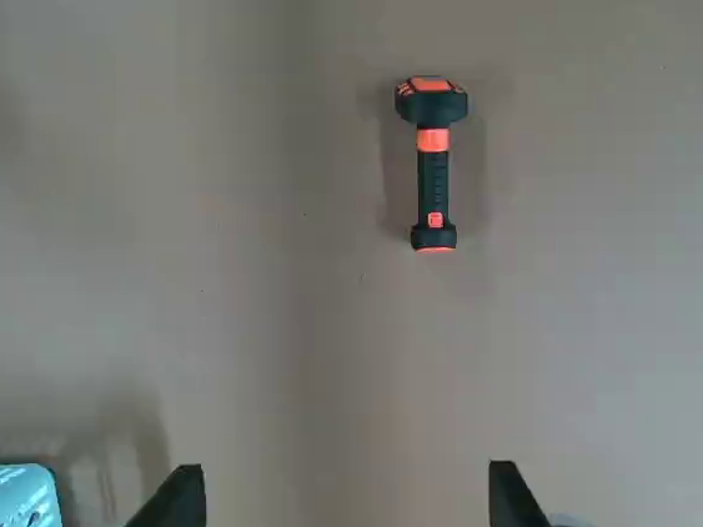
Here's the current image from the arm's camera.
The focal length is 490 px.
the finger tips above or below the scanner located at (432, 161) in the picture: below
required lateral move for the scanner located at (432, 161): right
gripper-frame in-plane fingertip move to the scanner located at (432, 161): 6.3 centimetres to the right, 15.0 centimetres up
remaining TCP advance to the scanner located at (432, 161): 35.4 centimetres
